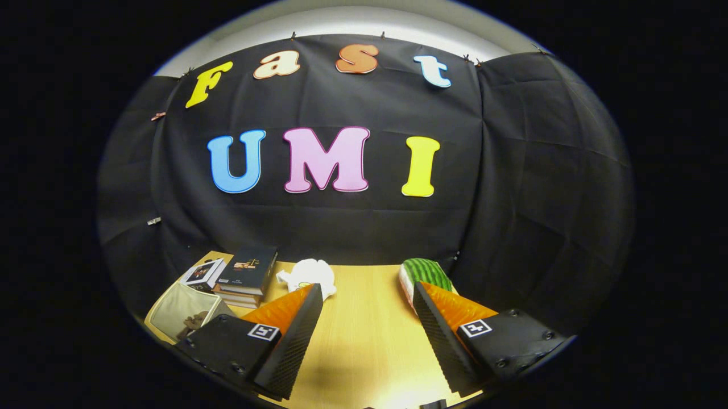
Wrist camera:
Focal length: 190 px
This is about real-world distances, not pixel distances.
Question: What is the direct line distance between the spot at pixel column 412, row 158 and the spot at pixel column 337, row 82? Roughly is fine.
Answer: about 53 cm

Question: Of the spot at pixel column 405, row 322 and the spot at pixel column 337, row 82, which sits deeper in the scene?
Answer: the spot at pixel column 337, row 82

Question: Is the spot at pixel column 359, row 320 further away from the camera than the spot at pixel column 337, row 227? (Y/N)
Answer: N

Question: What is the depth value of the spot at pixel column 412, row 158? Roughly is fine.
Answer: about 79 cm

Question: Is the spot at pixel column 412, row 191 nearer the camera than the spot at pixel column 263, row 155, or is it the reverse?
Answer: the spot at pixel column 263, row 155

Question: What is the distance between the spot at pixel column 337, row 227 and the spot at pixel column 412, row 191, measured point to point? Roughly is fine.
Answer: about 39 cm

Question: Based on this photo, what's the distance between the spot at pixel column 263, row 155 and the spot at pixel column 359, row 320? Roughly is fine.
Answer: about 80 cm

